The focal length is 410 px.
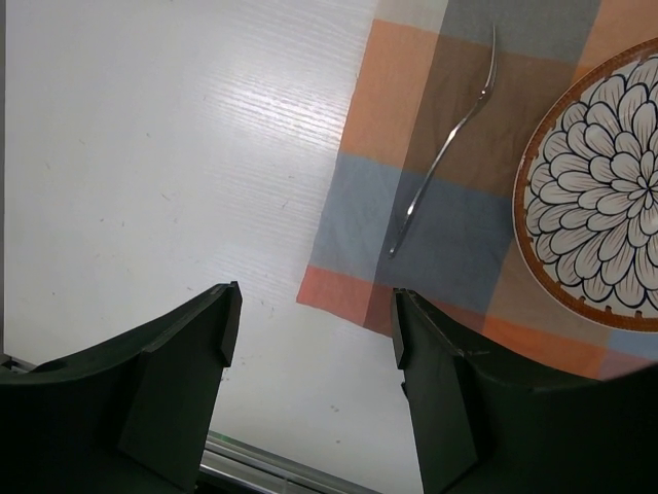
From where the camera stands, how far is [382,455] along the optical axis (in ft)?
1.366

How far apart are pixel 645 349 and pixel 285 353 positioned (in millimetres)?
317

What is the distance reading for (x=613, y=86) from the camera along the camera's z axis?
27.4 cm

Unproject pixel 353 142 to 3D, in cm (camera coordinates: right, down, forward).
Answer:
(2.0, -8.8, 33.0)

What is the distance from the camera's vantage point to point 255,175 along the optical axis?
0.357 meters

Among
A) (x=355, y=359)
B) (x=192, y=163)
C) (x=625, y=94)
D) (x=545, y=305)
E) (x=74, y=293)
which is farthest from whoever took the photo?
(x=74, y=293)

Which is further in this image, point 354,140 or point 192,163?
point 192,163

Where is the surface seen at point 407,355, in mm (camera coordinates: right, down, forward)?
(25, 34, 130)

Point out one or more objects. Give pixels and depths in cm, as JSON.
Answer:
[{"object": "fork", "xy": [442, 153], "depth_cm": 31.9}]

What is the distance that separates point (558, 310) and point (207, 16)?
1.251 ft

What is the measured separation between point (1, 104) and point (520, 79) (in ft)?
1.520

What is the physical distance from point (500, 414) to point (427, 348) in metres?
0.045

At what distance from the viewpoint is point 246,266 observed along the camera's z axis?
383mm

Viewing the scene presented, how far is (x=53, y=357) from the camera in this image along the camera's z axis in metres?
0.460

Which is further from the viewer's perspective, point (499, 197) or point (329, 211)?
point (329, 211)

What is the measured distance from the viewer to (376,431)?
16.10 inches

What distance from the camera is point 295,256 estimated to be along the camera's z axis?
0.371 metres

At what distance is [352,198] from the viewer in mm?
342
